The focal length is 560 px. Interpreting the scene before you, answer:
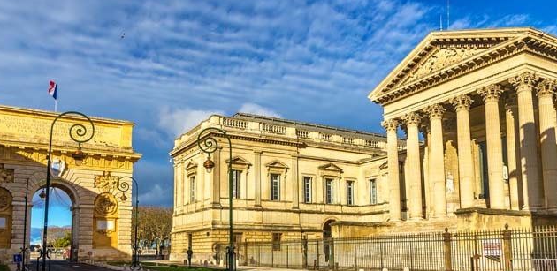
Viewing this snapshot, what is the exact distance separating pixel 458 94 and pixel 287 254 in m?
16.6

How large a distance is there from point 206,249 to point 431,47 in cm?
2603

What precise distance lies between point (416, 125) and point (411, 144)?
156 cm

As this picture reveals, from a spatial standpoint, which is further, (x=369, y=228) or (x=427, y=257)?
(x=369, y=228)

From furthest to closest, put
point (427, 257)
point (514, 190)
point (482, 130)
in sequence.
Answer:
point (482, 130) > point (514, 190) > point (427, 257)

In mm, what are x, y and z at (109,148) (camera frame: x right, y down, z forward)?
(-15328, 1201, 50382)

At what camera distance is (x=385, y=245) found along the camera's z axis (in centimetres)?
3617

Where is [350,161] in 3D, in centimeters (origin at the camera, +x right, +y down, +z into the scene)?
(778, 278, 6106)

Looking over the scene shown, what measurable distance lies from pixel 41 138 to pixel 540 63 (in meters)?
38.9

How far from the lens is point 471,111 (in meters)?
45.4

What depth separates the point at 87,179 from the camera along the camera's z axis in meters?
49.6

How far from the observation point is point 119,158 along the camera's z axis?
51178 millimetres

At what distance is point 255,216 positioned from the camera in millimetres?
52638

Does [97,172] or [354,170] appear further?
[354,170]

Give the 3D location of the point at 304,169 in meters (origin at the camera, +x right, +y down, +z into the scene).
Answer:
(2.65, 3.43, 57.50)

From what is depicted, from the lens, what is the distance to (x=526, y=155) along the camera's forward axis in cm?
3537

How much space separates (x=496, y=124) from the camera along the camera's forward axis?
3729 centimetres

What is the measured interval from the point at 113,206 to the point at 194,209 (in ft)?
25.6

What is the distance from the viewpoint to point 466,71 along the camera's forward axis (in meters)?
39.5

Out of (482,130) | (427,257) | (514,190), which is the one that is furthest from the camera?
(482,130)

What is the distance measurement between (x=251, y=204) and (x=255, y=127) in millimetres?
7613

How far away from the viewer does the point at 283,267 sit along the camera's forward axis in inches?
1606

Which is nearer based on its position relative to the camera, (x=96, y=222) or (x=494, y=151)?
(x=494, y=151)
